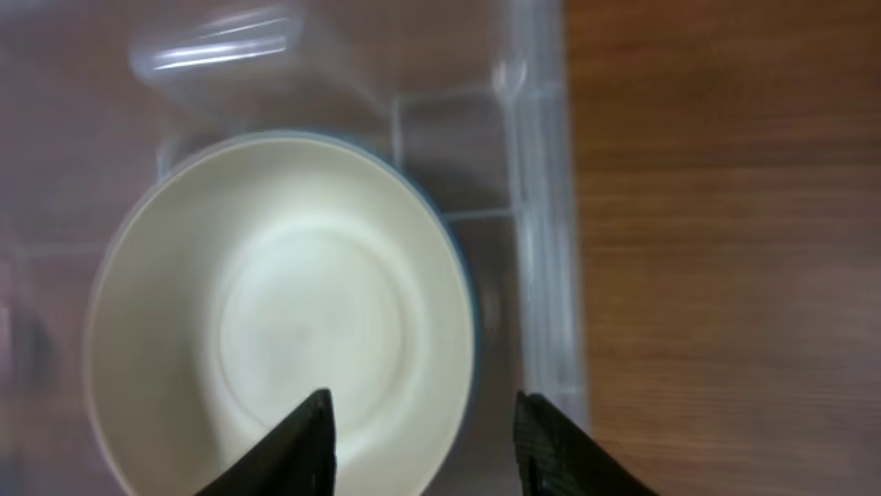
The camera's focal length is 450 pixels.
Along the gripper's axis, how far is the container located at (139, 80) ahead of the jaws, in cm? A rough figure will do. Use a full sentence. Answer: The remaining forward travel before the fingers are even with the container located at (139, 80) is 26 centimeters.
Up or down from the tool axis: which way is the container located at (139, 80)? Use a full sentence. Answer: To aim directly at the container located at (139, 80), the end effector must shift, in its own frame, up.
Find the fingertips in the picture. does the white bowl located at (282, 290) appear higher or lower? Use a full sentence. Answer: The white bowl located at (282, 290) is higher in the picture.
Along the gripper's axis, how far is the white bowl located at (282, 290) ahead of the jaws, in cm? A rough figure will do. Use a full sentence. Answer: The remaining forward travel before the fingers are even with the white bowl located at (282, 290) is 15 centimeters.
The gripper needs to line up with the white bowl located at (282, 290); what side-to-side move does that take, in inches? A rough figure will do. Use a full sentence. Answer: The side offset from the fingertips to the white bowl located at (282, 290) works out to 4 inches left.
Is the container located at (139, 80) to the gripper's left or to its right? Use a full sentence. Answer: From the hand's current position, the container located at (139, 80) is to the left.
